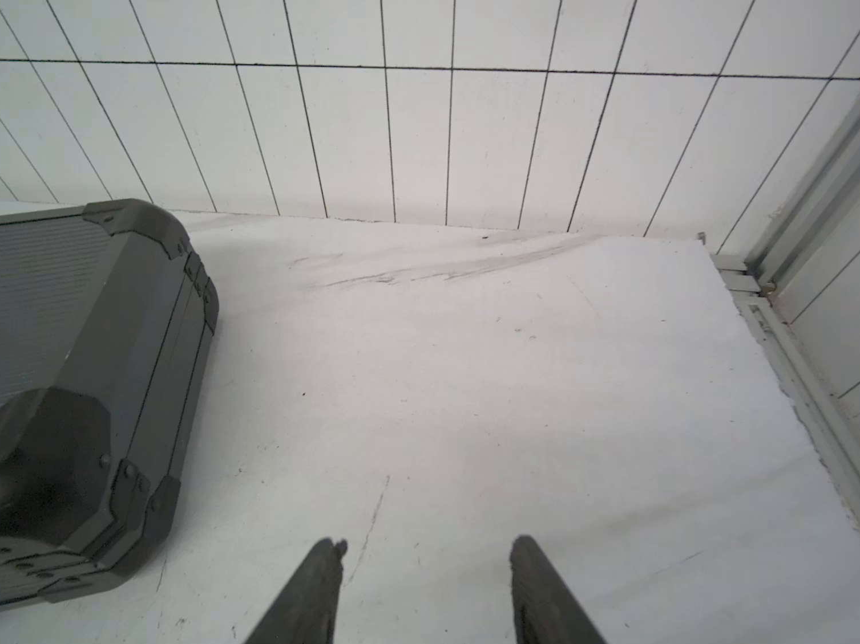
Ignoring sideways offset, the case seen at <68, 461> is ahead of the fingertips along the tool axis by 5 cm.
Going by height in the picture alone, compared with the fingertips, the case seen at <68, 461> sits higher.
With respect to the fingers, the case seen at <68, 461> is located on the left.
